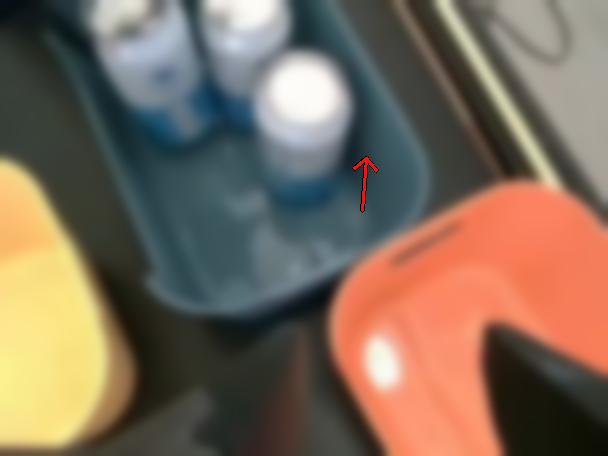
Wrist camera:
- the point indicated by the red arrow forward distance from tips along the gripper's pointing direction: 303 mm.
